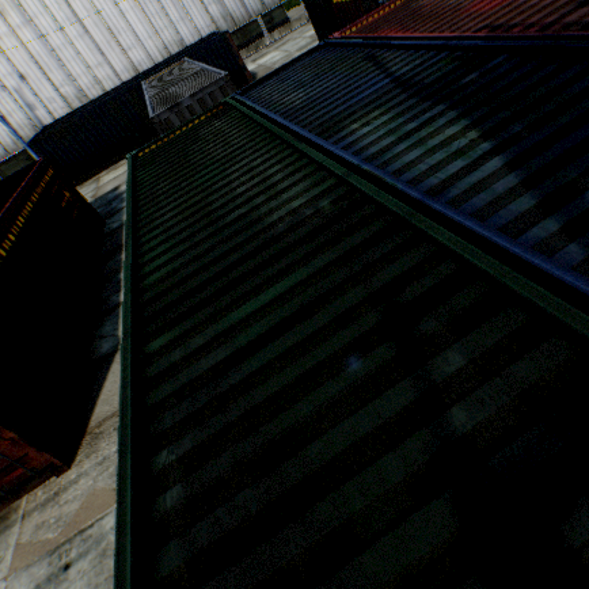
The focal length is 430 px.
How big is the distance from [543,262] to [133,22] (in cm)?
4014

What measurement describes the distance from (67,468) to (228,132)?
6374mm

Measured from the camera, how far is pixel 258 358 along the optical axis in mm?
2998

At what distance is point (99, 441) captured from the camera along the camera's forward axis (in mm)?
8066

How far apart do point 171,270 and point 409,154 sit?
2.70 metres

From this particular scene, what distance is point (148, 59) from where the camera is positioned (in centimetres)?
3472

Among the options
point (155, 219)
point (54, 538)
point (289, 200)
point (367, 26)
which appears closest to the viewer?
point (289, 200)

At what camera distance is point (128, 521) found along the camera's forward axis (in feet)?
7.89

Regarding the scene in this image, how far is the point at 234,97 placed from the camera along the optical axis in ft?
31.1

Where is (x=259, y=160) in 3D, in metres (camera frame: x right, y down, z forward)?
(-0.44, -1.84, 5.92)

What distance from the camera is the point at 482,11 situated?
6371mm

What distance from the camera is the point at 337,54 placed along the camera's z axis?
8.62 meters

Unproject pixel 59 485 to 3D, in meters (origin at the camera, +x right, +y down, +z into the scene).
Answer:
(-3.80, 3.10, 7.75)

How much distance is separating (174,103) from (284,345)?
37.5 ft

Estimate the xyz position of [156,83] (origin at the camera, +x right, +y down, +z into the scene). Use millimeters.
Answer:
(-6078, -9544, 19786)

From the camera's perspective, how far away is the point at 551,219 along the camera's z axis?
2.60m

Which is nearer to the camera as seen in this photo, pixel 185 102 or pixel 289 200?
pixel 289 200

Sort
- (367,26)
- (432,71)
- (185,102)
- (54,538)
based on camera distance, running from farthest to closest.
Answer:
(185,102) → (367,26) → (54,538) → (432,71)

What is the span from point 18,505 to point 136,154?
22.3 feet

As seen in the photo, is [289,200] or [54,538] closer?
[289,200]

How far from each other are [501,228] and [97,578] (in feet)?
21.4

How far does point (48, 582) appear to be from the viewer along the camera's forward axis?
641 cm

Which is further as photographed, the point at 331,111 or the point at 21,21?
the point at 21,21
